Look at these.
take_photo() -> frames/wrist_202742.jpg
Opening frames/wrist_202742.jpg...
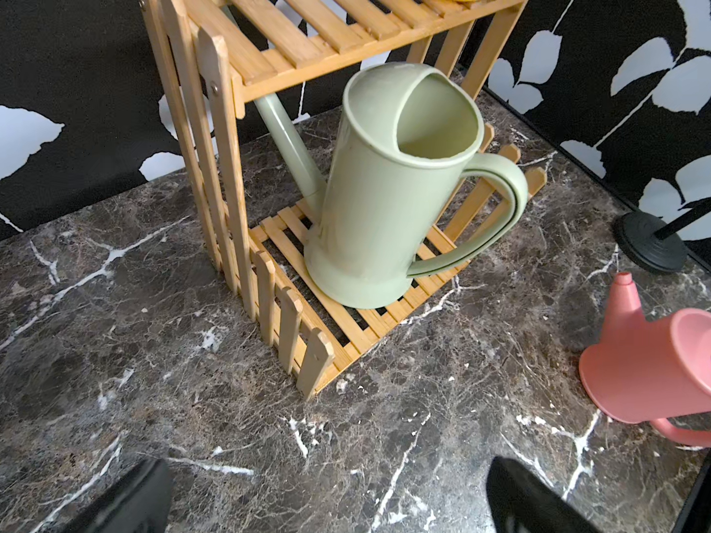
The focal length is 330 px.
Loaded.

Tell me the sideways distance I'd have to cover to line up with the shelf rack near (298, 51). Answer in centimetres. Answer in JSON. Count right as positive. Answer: {"right_cm": -1.6}
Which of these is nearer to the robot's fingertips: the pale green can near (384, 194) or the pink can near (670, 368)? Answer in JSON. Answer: {"value": "pale green can"}
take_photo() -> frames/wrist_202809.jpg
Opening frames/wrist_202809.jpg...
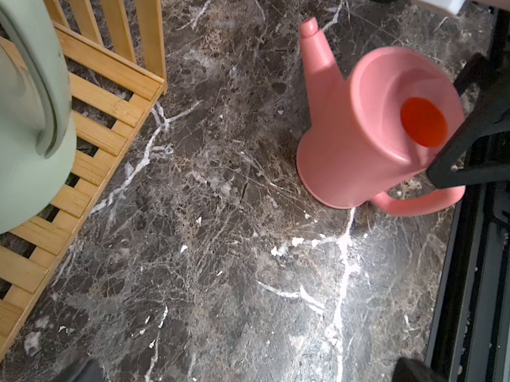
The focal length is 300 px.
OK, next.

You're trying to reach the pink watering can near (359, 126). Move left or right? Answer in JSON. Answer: {"value": "right"}
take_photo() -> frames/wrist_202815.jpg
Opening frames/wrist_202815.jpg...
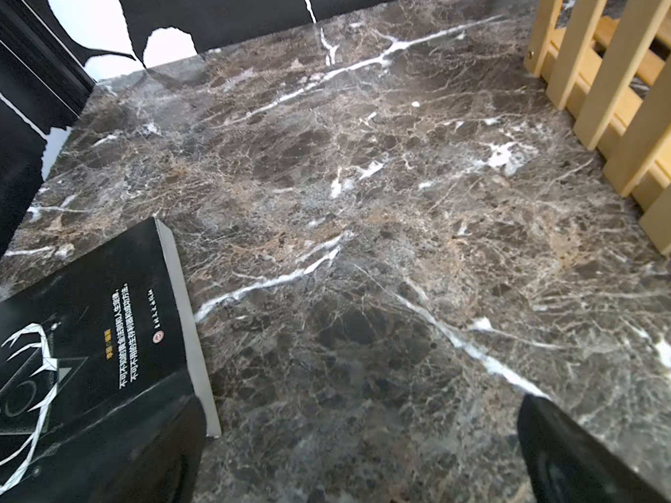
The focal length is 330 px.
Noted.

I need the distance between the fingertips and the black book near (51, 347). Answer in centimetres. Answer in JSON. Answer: {"value_cm": 20.8}
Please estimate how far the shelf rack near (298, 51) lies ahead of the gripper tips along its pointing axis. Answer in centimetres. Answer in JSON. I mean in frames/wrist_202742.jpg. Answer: {"value_cm": 15.4}
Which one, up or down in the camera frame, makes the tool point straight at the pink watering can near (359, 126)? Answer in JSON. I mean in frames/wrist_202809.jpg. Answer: {"value": "up"}
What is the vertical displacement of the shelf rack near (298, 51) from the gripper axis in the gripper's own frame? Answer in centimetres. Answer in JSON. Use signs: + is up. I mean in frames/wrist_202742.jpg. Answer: {"up_cm": 11.3}
